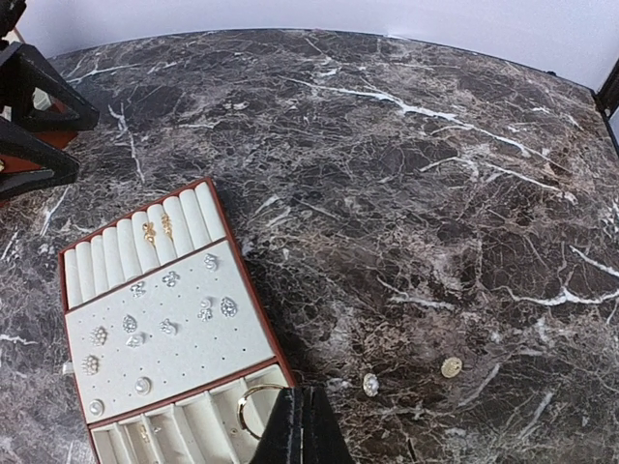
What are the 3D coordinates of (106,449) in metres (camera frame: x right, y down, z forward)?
(-0.135, 0.150, 0.169)

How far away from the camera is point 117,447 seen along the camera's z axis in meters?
0.170

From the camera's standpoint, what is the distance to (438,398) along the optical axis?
0.188 m

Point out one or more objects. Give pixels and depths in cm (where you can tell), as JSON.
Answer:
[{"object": "pale stud", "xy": [370, 384], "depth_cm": 19.2}, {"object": "gold disc", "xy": [452, 367], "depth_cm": 19.2}, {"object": "thin hoop", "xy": [248, 407]}]

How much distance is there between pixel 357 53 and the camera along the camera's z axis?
35.7cm

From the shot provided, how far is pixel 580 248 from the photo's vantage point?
8.71 inches

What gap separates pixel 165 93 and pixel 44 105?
6.14 inches

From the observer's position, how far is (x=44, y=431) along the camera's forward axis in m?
0.188

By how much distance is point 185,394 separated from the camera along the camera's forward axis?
0.182 meters

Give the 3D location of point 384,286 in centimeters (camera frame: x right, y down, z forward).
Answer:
(5.9, 3.8, 22.8)

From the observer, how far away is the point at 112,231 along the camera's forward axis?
0.246 metres

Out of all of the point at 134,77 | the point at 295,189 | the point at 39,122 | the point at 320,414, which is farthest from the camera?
the point at 134,77

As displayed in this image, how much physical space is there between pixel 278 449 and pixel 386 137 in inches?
10.95

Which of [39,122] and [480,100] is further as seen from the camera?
[480,100]

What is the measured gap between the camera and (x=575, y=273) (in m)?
0.213

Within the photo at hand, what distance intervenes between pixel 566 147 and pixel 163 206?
1.333 ft

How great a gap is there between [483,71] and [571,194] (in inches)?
7.40

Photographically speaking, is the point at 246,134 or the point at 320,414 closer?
the point at 320,414
